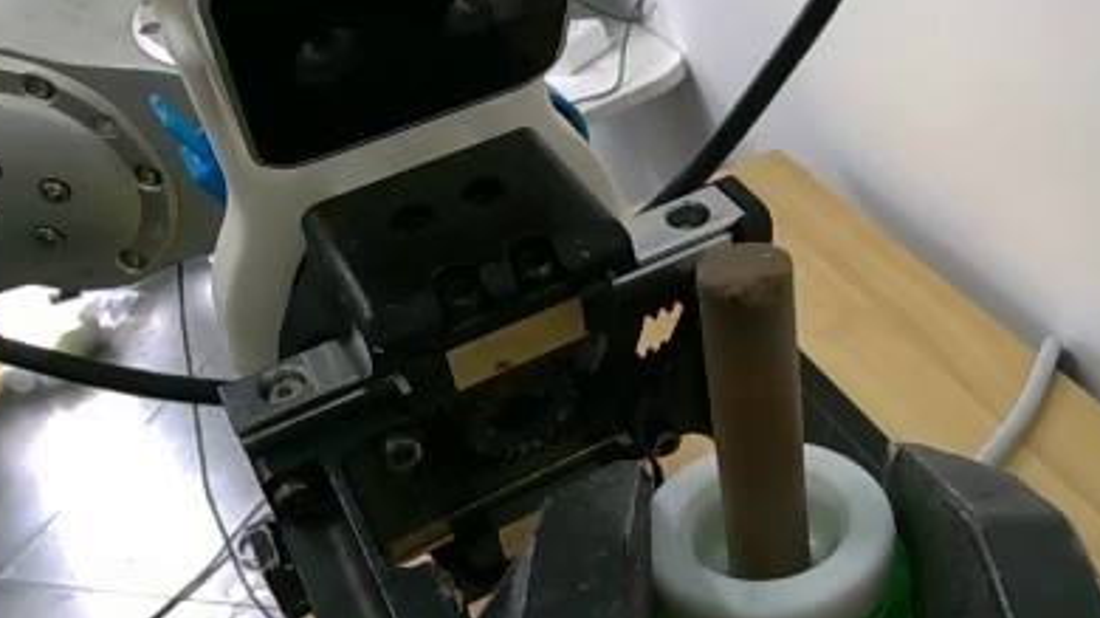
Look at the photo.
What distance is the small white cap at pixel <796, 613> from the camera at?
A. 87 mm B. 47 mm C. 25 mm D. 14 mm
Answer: A
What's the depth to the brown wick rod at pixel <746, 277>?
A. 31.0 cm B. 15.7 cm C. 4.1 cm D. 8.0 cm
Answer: D
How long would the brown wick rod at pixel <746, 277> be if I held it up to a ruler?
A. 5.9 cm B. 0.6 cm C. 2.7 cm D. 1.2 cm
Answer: C
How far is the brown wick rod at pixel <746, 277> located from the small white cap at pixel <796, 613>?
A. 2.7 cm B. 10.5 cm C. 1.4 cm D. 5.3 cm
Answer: A
